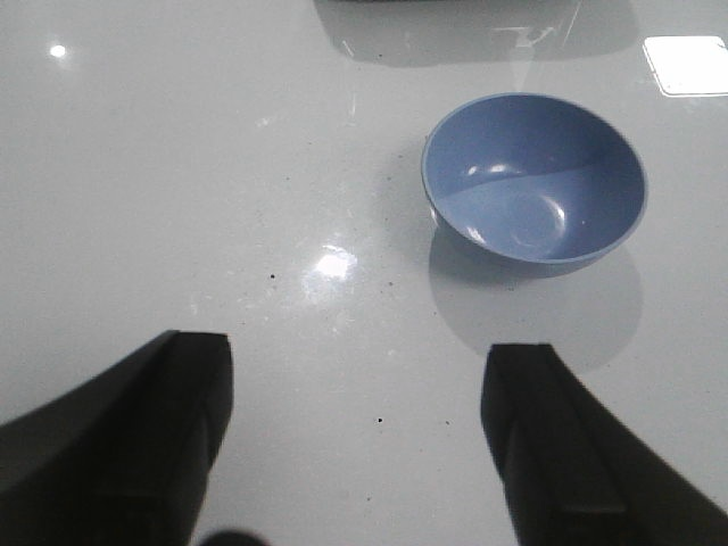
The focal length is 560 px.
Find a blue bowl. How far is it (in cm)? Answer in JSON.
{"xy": [531, 181], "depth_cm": 39.7}
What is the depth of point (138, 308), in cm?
35.3
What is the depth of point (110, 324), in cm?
34.8
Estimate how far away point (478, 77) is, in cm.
46.1
